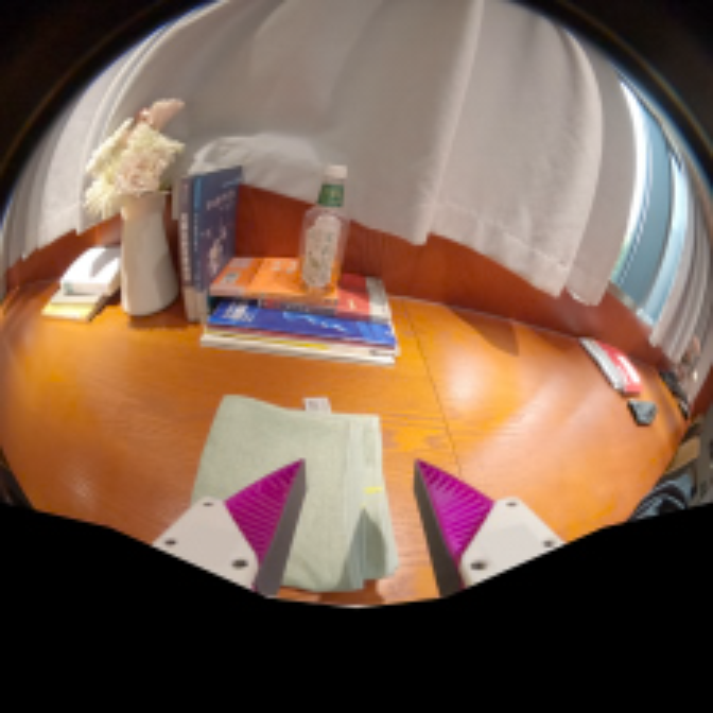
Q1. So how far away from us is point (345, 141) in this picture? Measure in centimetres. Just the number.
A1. 37.7

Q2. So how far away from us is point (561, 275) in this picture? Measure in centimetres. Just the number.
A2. 36.9

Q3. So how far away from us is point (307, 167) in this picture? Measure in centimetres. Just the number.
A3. 40.1

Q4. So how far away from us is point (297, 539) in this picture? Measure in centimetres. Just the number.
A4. 20.4

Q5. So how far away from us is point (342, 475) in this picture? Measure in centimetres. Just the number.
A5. 26.1

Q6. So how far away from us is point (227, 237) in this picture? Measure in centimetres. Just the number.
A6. 43.0

